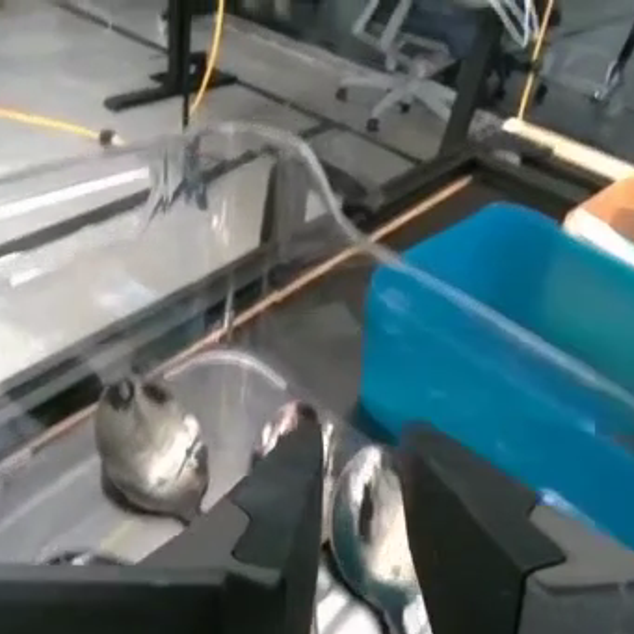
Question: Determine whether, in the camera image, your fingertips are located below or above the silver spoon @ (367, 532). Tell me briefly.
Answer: In the camera image, the fingertips are above the silver spoon @ (367, 532).

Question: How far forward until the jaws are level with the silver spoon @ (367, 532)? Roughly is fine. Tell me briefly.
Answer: 74 millimetres forward.

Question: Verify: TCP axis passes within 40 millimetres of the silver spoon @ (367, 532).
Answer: no

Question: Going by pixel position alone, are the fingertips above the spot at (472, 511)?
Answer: Yes.

